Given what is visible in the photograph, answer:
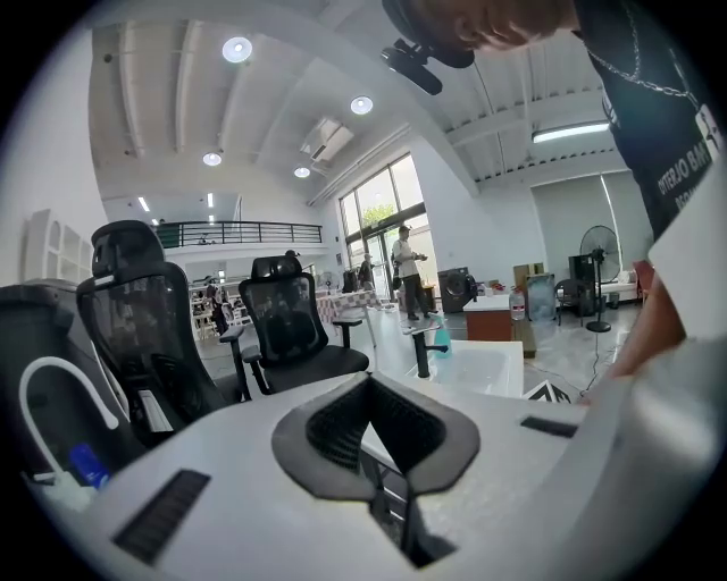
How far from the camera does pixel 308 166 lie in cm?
544.0

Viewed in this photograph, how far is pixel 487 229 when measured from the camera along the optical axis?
3.223 metres

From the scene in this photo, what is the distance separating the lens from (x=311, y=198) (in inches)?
270.33

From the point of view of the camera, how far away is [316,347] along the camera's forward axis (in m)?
1.161

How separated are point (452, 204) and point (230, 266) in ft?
24.511

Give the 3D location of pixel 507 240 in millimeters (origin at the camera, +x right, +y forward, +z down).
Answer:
(3048, 2990, -1065)

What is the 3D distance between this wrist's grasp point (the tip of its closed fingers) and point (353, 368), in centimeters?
78.4

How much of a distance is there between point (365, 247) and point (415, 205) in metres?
2.213

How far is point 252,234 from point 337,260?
3.326 meters

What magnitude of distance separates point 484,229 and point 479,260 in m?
0.701

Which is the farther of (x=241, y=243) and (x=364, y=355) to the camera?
(x=241, y=243)

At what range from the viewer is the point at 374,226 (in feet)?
18.222

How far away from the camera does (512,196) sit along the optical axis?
2696 millimetres

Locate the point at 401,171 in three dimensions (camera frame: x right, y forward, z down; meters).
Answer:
(1.114, 4.577, -3.594)

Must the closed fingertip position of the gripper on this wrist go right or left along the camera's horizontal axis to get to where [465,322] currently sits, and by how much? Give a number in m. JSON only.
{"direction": "right", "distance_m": 1.760}

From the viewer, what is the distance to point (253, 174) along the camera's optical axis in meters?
5.104

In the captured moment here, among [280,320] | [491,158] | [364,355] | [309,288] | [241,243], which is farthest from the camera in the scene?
[241,243]

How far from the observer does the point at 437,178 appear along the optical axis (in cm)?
367.8

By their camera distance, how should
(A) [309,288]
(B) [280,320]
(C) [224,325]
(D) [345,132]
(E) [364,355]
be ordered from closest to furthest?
(E) [364,355] → (B) [280,320] → (A) [309,288] → (C) [224,325] → (D) [345,132]

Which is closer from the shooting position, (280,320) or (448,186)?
(280,320)

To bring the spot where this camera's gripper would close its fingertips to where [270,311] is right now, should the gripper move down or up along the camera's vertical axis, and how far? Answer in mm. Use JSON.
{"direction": "down", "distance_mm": 89}

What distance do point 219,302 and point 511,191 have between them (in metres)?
7.067

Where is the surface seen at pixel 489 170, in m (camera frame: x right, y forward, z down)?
(2.476, 2.575, -2.379)

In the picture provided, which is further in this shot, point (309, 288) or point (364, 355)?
point (309, 288)

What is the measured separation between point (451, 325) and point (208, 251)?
6721 millimetres

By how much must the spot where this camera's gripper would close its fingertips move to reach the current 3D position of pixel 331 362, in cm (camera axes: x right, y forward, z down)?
(-19.5, 78.9, 35.3)

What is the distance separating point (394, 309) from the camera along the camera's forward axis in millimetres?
4562
